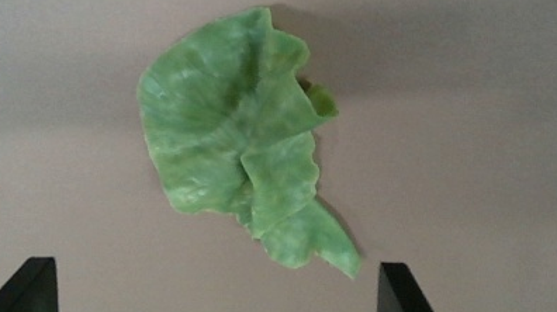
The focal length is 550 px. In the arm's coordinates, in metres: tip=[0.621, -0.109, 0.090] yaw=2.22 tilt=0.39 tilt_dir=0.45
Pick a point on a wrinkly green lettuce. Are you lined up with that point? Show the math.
Wrinkly green lettuce: at (228, 113)
Spot straight below the gripper: (246, 129)
Offset right in the image ≈ -0.008 m
Offset up in the image ≈ 0.008 m
Image right, in the arm's axes = (cos(yaw), sin(yaw)) = (cos(2.22), sin(2.22)) = (-0.605, 0.797)
Image up, in the arm's axes = (-sin(yaw), cos(yaw)) = (-0.797, -0.605)
Move = offset right × image right + offset up × image up = -0.008 × (-0.605, 0.797) + 0.008 × (-0.797, -0.605) = (-0.002, -0.011) m
Target = tip + move = (0.621, -0.109) + (-0.002, -0.011) = (0.619, -0.120) m
Length of the move = √((-0.002)² + (-0.011)²) = 0.011 m
Lined up (within 0.02 m)? 0.011 < 0.02, so yes
